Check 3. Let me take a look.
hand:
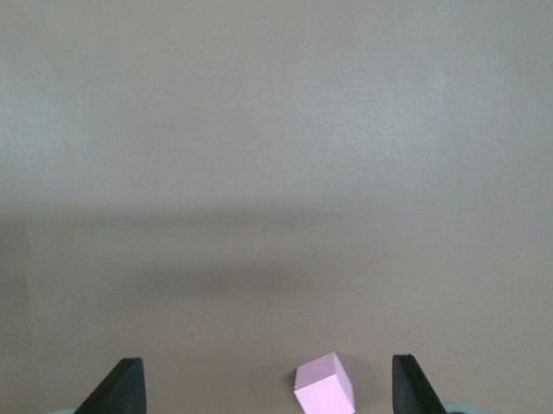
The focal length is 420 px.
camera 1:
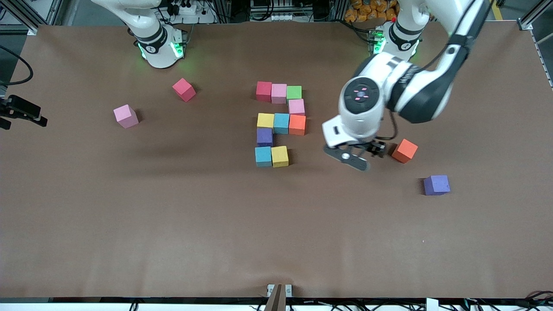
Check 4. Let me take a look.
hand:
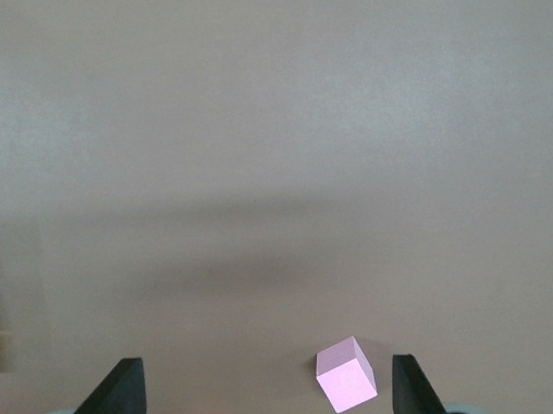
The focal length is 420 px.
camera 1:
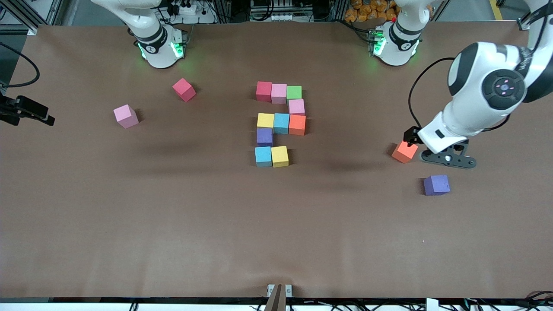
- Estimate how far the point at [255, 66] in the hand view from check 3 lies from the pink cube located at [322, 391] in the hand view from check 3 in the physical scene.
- 43.6cm.
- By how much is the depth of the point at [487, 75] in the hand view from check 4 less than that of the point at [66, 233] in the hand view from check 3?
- 9.7cm.
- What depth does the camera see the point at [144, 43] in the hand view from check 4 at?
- 56.6cm.
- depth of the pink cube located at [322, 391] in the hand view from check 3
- 54.1cm.
